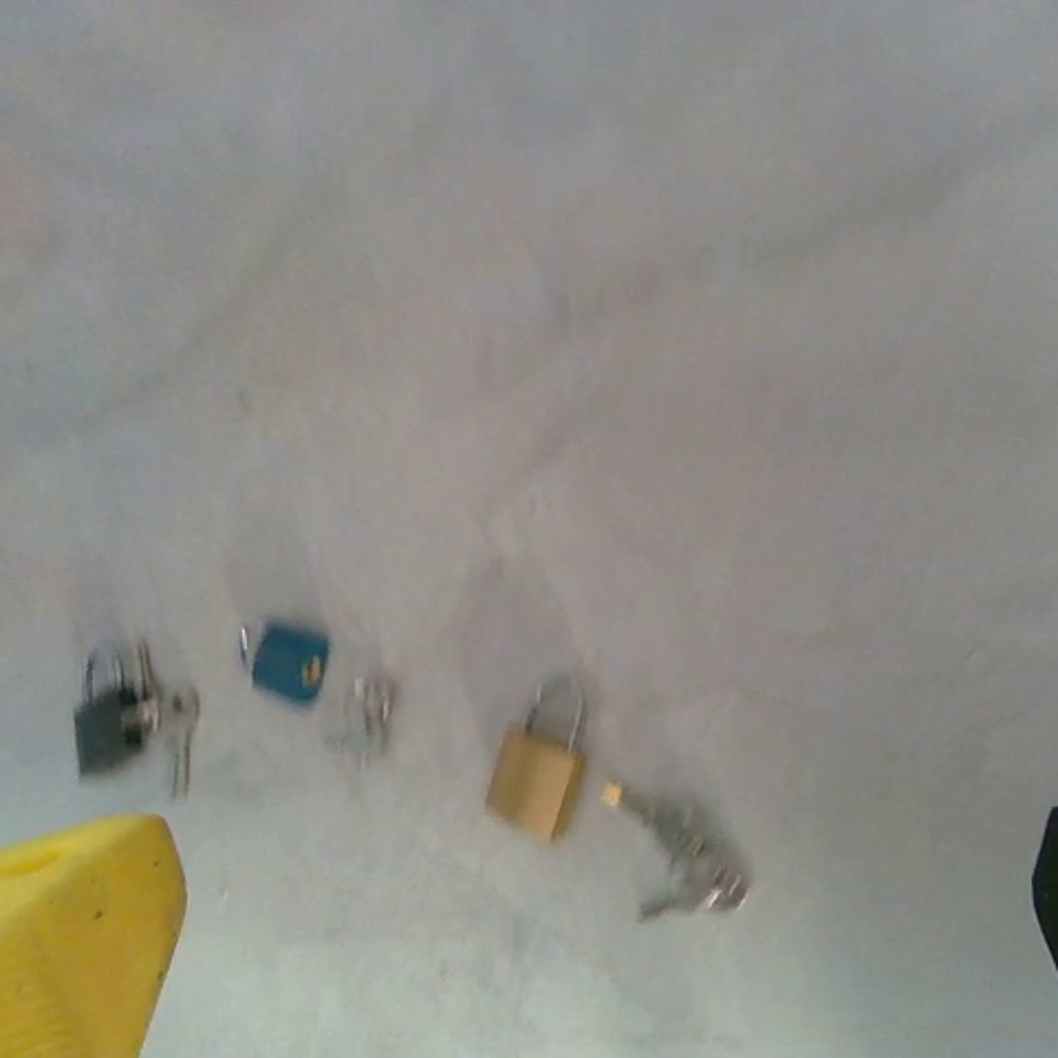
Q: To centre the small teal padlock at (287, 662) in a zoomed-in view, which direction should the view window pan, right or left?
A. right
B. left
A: B. left
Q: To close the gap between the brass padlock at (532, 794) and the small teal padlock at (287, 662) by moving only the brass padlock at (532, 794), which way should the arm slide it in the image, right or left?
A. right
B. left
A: B. left
